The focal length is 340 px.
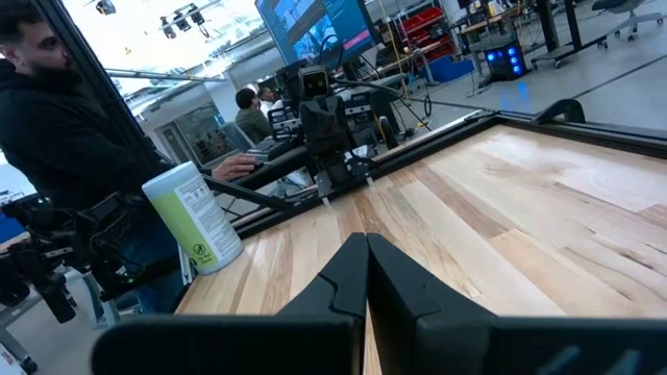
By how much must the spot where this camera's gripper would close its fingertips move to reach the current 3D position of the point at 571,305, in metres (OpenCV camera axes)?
(0.186, 0.078, 0.169)

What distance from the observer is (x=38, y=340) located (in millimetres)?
3253

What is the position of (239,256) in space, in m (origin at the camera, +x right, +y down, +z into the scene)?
(-0.195, 0.139, 0.697)

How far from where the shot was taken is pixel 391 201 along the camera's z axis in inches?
24.46

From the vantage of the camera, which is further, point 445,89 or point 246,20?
point 445,89

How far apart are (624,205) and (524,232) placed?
0.099 metres

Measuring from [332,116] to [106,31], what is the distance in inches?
199.53

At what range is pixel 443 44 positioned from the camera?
5.738 m

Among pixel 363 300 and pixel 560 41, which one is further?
pixel 560 41

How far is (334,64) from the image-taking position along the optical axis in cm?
122.0

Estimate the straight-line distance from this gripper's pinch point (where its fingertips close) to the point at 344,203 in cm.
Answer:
60.3

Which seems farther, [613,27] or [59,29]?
[613,27]

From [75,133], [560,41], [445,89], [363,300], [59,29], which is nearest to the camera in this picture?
[363,300]

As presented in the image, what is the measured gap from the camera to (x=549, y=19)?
4.335m

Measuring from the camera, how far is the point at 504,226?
0.410m

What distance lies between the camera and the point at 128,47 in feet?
14.553

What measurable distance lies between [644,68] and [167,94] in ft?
17.398

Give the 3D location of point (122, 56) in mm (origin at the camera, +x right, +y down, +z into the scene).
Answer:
(-2787, -1745, 4436)

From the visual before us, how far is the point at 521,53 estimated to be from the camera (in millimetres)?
4450

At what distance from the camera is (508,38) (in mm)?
4601

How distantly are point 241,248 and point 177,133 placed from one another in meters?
4.648

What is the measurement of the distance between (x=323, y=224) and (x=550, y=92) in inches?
145.27

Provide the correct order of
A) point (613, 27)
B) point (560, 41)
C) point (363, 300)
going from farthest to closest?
point (560, 41) > point (613, 27) > point (363, 300)

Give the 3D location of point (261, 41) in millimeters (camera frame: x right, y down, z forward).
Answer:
(-1077, -2190, 5004)

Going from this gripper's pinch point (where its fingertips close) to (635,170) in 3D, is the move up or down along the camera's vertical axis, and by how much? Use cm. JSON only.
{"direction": "up", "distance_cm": 4.1}

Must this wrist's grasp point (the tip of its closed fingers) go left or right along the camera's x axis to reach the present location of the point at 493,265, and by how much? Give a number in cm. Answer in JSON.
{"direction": "right", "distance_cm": 16.0}

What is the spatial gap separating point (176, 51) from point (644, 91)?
510.9cm
